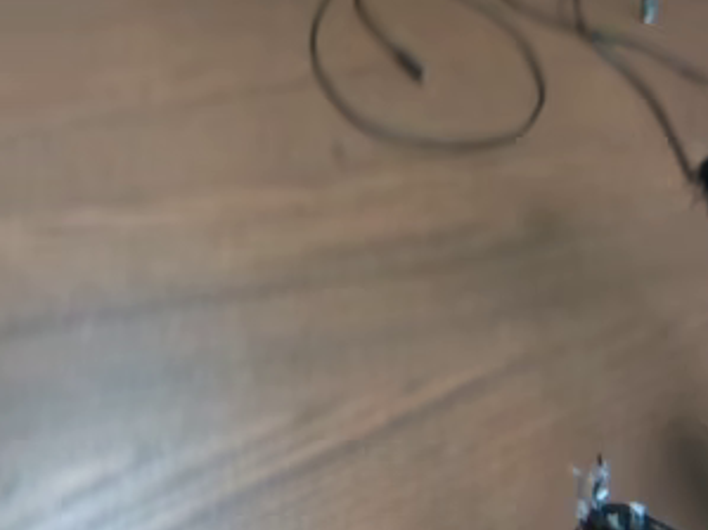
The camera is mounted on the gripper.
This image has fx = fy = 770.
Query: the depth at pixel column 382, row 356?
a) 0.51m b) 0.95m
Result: a)
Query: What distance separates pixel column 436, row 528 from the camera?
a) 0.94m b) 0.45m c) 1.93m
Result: b)
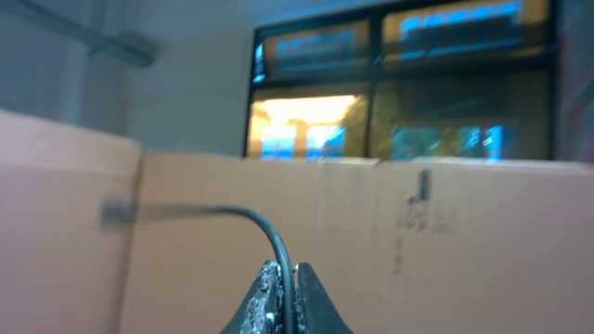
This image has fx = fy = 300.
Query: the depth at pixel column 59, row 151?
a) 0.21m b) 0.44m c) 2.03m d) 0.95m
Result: d)
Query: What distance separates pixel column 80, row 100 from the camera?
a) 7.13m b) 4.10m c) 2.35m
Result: b)
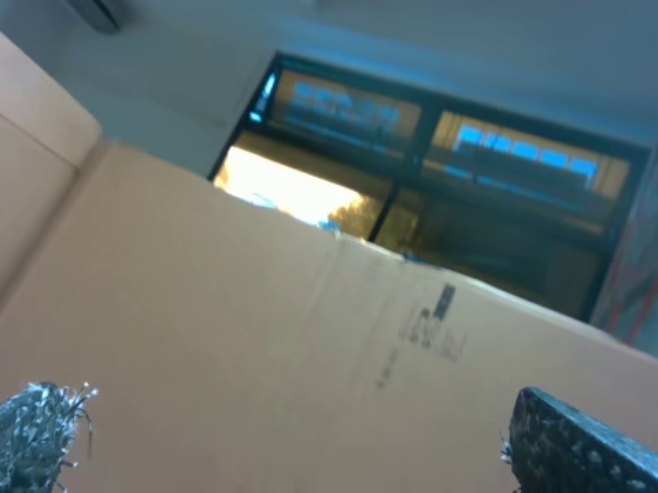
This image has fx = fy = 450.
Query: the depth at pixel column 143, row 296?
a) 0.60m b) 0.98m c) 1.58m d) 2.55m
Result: b)
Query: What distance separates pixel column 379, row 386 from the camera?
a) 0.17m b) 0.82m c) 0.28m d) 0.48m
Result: b)
